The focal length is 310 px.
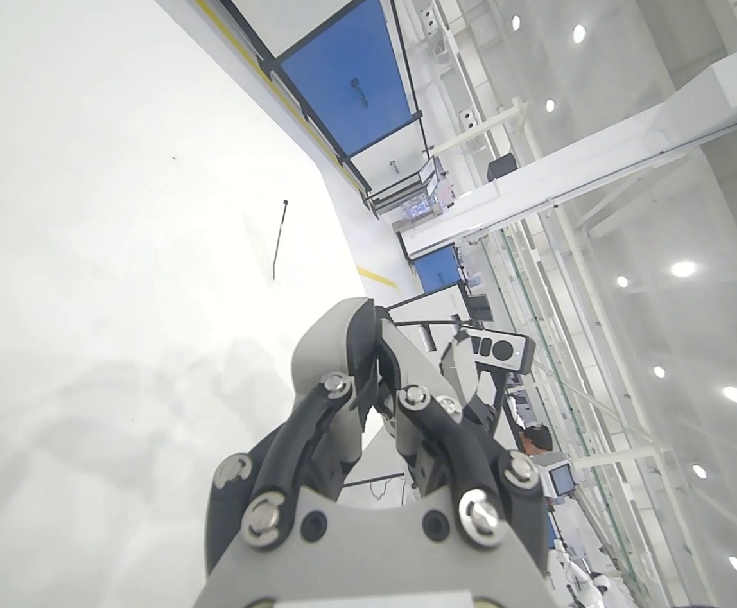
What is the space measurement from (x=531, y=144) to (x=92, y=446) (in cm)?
527.7

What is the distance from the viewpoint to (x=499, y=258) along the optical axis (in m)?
4.894

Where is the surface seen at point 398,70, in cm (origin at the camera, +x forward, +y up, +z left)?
(233.0, 179.1, -23.3)

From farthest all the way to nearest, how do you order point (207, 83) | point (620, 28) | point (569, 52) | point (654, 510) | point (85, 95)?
point (654, 510) → point (569, 52) → point (620, 28) → point (207, 83) → point (85, 95)

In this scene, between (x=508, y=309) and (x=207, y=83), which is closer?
(x=207, y=83)

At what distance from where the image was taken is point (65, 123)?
0.197m

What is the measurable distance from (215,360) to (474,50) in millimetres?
5803

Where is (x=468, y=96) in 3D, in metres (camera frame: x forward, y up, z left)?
(4.272, 2.953, -1.431)

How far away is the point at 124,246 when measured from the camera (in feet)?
0.675

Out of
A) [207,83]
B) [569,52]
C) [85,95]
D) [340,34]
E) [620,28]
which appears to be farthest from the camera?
[569,52]

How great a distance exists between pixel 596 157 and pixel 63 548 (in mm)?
4079

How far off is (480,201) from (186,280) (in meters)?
4.279

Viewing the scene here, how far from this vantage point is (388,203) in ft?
12.934

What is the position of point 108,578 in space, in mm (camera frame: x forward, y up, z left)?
(129, -132, 126)

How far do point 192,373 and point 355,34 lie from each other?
8.269ft

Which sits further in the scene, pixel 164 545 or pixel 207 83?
pixel 207 83

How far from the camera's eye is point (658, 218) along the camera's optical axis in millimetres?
3111

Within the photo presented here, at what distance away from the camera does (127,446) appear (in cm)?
16.1

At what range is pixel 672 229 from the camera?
2988mm

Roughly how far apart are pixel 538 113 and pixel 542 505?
538.7 centimetres

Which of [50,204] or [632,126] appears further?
[632,126]

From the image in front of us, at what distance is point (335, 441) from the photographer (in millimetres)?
89

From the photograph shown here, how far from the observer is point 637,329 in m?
3.708
